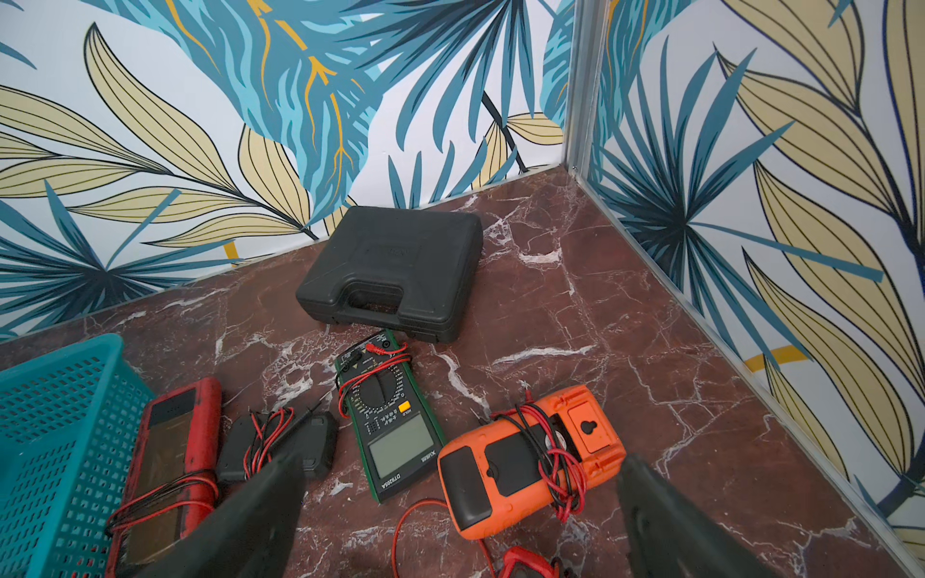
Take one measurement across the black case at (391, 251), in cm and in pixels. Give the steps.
Actual size ≈ 18.2 cm
Edge pixels: (378, 326), (400, 209)
Size in pixels = √((400 - 378)² + (326 - 209)²) = 119 px
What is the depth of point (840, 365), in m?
0.307
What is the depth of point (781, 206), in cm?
31.3
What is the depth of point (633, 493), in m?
0.087
